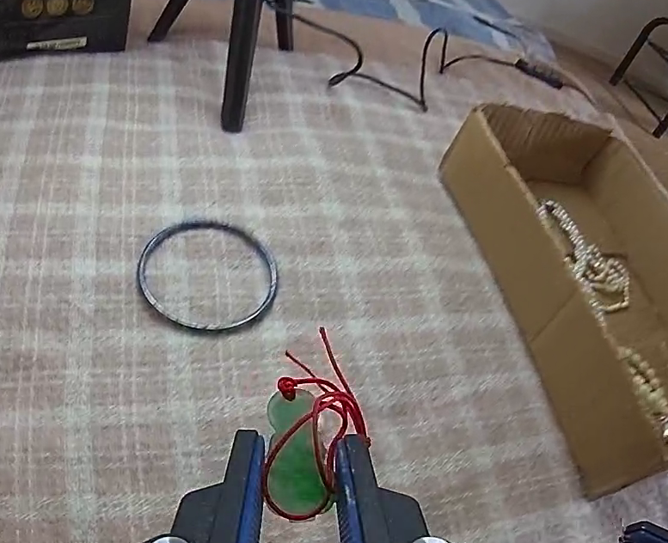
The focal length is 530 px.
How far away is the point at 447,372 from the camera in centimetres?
27.2

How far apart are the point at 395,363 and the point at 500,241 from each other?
110 millimetres

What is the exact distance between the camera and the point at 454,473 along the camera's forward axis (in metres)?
0.237

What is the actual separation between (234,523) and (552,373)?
0.242 meters

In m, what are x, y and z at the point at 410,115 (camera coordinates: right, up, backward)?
(0.064, 0.129, -0.425)

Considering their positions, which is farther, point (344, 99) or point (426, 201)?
point (344, 99)

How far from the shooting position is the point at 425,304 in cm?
29.7

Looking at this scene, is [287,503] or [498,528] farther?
[498,528]

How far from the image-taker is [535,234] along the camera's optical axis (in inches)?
11.23

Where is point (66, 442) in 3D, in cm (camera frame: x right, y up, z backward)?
(-10.9, -6.9, -19.0)

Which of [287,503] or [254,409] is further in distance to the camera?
[254,409]

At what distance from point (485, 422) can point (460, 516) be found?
0.178 ft

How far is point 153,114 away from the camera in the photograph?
332 mm

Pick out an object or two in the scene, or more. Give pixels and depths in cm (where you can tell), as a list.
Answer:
- dark bangle [206, 280]
- red cord [338, 405]
- cable [424, 65]
- green jade pendant [292, 460]: 11.6 cm

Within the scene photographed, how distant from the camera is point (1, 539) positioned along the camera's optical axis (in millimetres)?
156

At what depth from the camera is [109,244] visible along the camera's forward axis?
257 millimetres

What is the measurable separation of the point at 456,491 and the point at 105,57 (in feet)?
1.242

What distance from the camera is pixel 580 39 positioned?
1883 mm
